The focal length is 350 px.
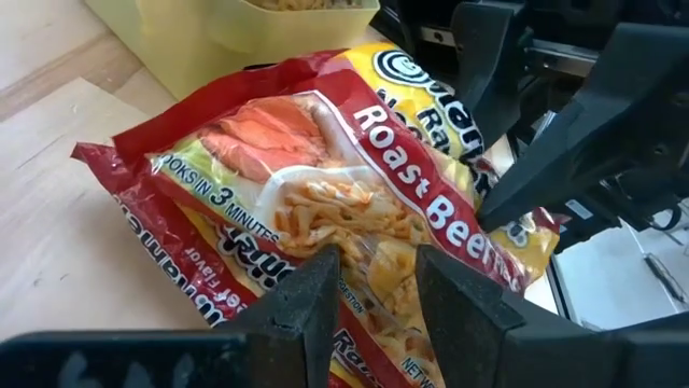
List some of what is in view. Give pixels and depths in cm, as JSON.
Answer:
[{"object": "yellow bin", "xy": [269, 22], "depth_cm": 13.6}]

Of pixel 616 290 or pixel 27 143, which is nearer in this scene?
pixel 27 143

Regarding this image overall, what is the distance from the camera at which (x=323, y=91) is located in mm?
110

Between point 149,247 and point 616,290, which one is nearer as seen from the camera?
point 149,247

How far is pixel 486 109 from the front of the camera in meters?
0.143

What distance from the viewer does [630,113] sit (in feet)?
0.360

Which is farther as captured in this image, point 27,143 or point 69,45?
point 69,45

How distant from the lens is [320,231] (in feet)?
0.329

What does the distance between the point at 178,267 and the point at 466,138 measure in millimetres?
98

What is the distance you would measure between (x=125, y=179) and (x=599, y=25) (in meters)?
0.176

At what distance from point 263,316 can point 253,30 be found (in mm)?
116

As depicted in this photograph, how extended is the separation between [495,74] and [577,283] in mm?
2534

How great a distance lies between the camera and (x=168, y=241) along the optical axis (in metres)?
0.103

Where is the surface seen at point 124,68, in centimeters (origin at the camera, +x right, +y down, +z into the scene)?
(-10.6, -6.1, 16.3)

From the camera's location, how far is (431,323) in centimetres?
9.2

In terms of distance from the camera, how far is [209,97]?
0.367 feet

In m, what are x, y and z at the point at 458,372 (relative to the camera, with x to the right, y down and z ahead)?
(0.024, 0.039, 0.077)

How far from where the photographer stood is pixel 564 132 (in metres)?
0.110
